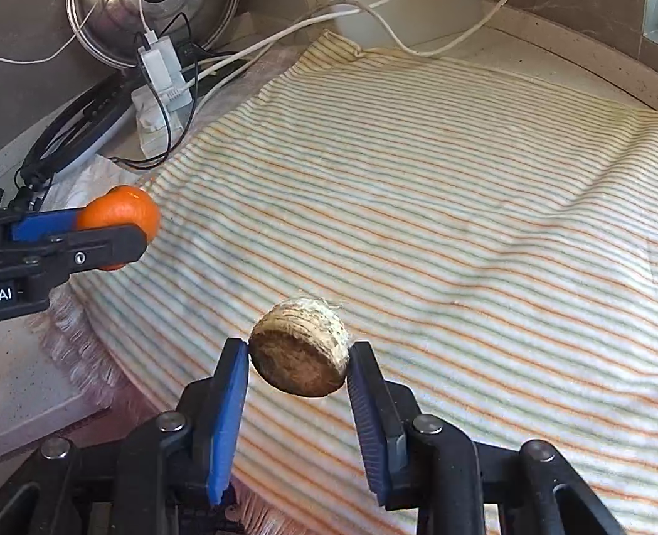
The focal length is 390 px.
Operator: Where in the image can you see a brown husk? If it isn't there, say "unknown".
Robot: (301, 356)
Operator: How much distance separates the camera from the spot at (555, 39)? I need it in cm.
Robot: about 43.5 centimeters
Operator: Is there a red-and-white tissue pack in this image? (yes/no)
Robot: no
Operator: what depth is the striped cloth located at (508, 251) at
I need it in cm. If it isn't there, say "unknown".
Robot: about 25.0 centimeters
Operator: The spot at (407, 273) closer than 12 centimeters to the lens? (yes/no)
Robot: no
